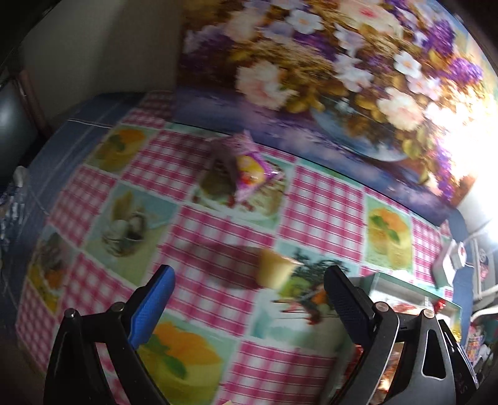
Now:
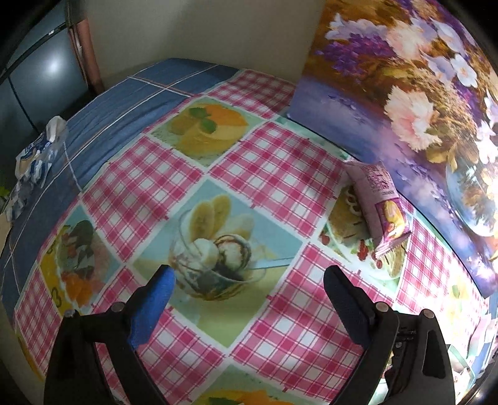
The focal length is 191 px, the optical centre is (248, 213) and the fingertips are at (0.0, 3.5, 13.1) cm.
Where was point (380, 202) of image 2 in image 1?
[233, 160]
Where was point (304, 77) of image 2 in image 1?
[177, 88]
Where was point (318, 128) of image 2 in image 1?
[197, 122]
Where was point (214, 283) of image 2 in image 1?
[127, 244]
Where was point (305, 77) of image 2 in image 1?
[177, 88]
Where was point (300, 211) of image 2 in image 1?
[178, 186]
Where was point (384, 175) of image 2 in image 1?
[240, 139]
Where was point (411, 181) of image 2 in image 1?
[282, 136]
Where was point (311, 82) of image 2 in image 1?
[181, 91]
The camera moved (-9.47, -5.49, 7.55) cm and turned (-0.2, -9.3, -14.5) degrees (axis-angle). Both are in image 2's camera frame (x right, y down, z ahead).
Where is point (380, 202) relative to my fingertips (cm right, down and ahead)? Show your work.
In image 1: (233, 160)
Lens distortion: too large to triangulate
Depth ≈ 15.7 cm
Right of the camera ≈ 13.2 cm
Down from the camera ≈ -1.1 cm
Offset = (right, down, depth) - fingertips = (13.2, -1.1, 15.7) - (0.0, 3.5, 13.1) = (13.2, -4.6, 2.6) cm
Between the fingers? no
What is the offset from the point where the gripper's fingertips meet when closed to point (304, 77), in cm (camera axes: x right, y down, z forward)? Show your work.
In image 1: (177, 88)
Lens distortion: too large to triangulate
Depth ≈ 19.5 cm
Right of the camera ≈ 7.3 cm
Down from the camera ≈ -17.8 cm
Offset = (right, down, depth) - fingertips = (7.3, -17.8, 19.5) - (0.0, 3.5, 13.1) = (7.3, -21.3, 6.4) cm
Between the fingers? no
